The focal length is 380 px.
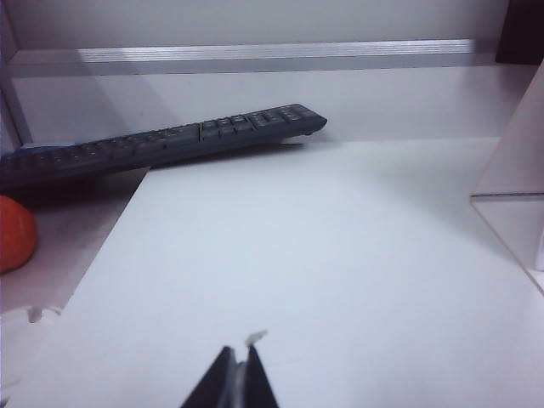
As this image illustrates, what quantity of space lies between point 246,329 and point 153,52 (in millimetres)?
439

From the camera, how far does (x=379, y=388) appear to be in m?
0.202

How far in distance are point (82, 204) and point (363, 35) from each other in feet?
1.441

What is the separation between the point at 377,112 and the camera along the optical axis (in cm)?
58.1

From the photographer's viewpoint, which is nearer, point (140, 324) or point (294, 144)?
point (140, 324)

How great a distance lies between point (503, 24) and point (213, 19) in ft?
1.338

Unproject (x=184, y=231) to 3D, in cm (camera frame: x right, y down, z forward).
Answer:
(-8.1, 2.3, 33.1)

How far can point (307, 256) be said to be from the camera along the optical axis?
0.300 meters

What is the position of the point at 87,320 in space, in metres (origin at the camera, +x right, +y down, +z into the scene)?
(-0.121, 0.072, 0.244)

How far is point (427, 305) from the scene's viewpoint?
0.831 feet

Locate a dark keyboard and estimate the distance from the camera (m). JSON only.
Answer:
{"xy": [161, 139], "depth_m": 0.451}

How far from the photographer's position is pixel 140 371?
21.2 cm

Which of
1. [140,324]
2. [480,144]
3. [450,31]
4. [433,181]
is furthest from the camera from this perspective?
[450,31]

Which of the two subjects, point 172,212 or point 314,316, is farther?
point 172,212

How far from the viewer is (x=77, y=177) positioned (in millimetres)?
415

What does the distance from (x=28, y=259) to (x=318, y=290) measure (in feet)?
0.941

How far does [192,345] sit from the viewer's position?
0.743 ft

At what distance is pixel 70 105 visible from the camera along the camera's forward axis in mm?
568
